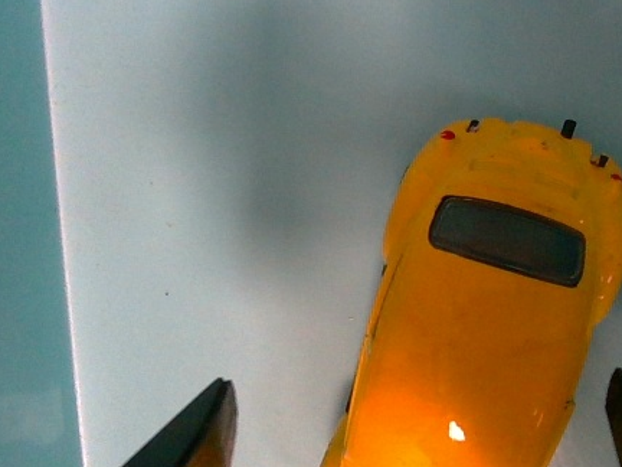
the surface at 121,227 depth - 15.3 centimetres
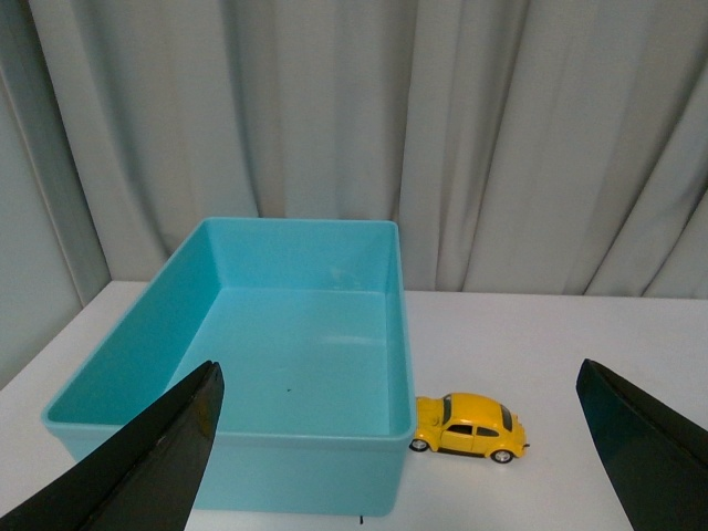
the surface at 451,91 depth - 44.0 centimetres
